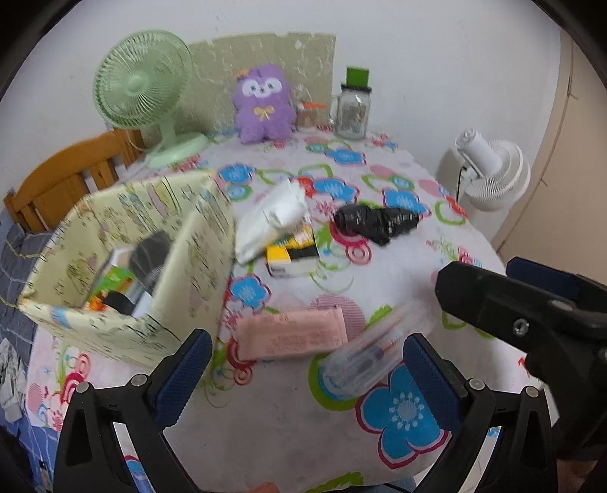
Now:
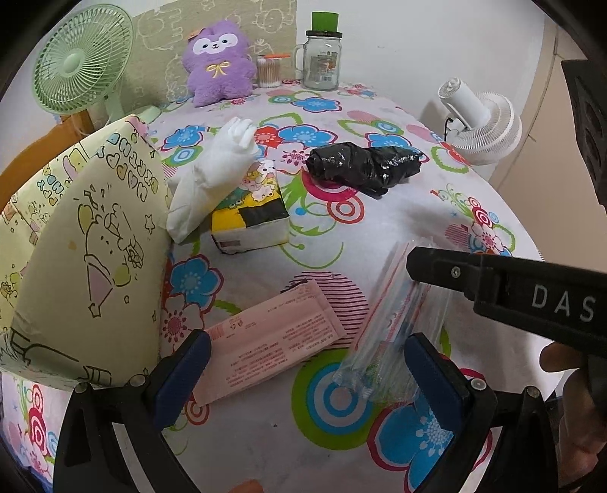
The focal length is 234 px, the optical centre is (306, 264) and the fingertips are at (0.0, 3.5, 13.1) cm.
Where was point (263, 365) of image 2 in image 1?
[293, 349]
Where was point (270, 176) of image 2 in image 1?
[308, 226]
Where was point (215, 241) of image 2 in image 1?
[268, 267]
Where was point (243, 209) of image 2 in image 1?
[290, 249]
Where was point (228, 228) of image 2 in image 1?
[278, 260]
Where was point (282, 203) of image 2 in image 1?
[315, 247]
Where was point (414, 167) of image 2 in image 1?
[412, 224]
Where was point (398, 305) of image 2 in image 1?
[385, 323]
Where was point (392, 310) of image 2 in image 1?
[380, 325]
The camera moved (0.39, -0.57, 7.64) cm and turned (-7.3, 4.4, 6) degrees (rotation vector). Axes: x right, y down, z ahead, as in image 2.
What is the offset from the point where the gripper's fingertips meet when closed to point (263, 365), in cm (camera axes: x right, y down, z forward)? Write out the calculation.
In image 1: (293, 349)
Lens distortion: small
With the camera's turn undone = (293, 349) rotated by (7.3, -4.4, -6) degrees = (283, 319)
Parallax in y = 319 - 365 = -46 px
Pixels from centre = 319 - 264 = 55 px
Depth = (focal length × move down - pixels from centre × move ahead) / parallax = (234 × (-0.57) - 55 × 7.64) / (-46) = (-133.38 - 420.2) / (-46) = -553.58 / (-46) = 12.0 cm
Right of the camera ≈ -2.3 cm
Down from the camera ≈ 5.6 cm
Offset = (right, down, depth) - fingertips = (-2.3, 5.6, 12.0) - (0.0, 3.5, 13.1) = (-2.3, 2.1, -1.1) cm
Is that point where the fingertips would close? maybe
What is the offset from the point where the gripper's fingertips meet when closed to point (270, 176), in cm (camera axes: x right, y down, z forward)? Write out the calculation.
In image 1: (308, 226)
Lens distortion: too large to triangulate
Depth ≈ 16.5 cm
Right of the camera ≈ -2.6 cm
Down from the camera ≈ -6.6 cm
Offset = (right, down, depth) - fingertips = (-2.6, -6.6, 16.5) - (0.0, 3.5, 13.1) = (-2.6, -10.1, 3.4) cm
Is that point where the fingertips would close? no
